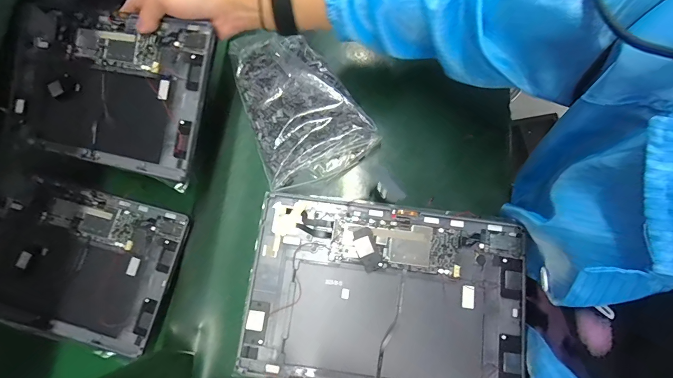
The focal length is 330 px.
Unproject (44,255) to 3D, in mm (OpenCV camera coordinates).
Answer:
(-356, 82, 403)

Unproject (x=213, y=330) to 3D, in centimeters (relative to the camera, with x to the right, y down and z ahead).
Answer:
(-14.0, 16.1, 37.6)

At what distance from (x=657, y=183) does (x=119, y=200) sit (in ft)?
1.629

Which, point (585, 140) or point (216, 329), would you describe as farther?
point (216, 329)

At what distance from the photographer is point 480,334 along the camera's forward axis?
0.304 metres

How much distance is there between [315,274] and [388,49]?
242 mm

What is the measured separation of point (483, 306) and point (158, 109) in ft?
1.271

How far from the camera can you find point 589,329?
22.3 centimetres

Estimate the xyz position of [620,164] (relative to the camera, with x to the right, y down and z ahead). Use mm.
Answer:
(175, -15, 204)

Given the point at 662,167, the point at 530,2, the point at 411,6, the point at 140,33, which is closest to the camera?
the point at 662,167

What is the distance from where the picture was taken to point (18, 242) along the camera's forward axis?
1.337 feet

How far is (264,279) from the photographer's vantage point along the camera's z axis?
31.5 cm

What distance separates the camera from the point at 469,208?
398 millimetres

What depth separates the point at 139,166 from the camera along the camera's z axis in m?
0.357

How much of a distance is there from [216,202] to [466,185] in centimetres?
31.4

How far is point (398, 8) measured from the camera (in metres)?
0.306

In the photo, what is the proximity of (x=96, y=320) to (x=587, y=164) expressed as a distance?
0.509m

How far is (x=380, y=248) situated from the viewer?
319 millimetres

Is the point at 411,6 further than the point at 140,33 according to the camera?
No

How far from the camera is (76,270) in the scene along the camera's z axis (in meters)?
0.397

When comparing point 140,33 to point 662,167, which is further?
point 140,33

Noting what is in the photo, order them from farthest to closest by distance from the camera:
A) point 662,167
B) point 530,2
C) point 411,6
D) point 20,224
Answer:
point 20,224
point 411,6
point 530,2
point 662,167

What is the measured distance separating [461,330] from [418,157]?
21.1cm
